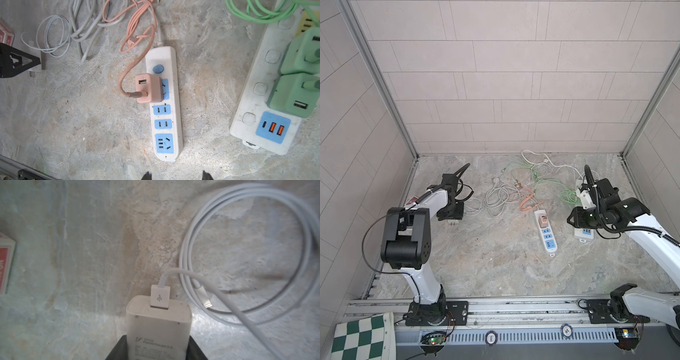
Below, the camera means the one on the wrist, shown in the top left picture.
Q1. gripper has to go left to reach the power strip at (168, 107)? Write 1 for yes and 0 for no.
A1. 1

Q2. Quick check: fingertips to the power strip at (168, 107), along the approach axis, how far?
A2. 6 in.

